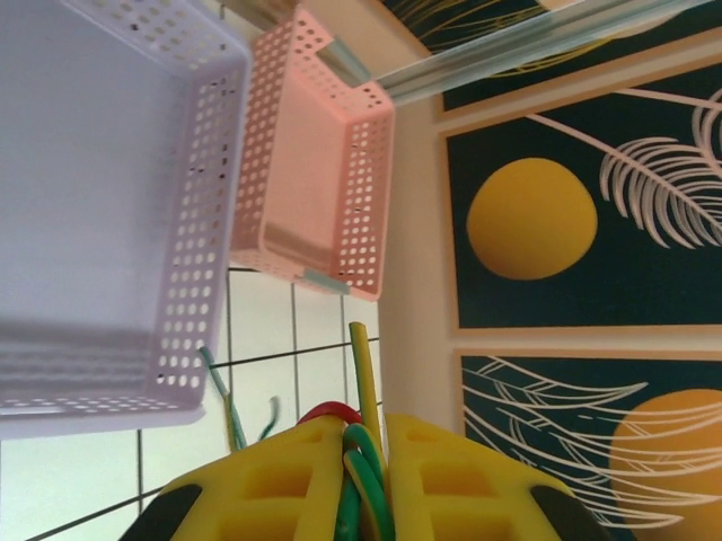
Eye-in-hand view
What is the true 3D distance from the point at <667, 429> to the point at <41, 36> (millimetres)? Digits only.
753

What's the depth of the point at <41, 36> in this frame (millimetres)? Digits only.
341

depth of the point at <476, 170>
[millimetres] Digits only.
693

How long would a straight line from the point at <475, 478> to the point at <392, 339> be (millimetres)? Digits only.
691

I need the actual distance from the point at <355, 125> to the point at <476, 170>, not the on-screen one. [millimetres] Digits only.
199

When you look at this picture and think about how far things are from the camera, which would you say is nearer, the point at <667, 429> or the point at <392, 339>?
point at <667, 429>

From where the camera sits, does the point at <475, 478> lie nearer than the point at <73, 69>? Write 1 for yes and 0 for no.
1

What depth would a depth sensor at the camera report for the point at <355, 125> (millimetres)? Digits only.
661

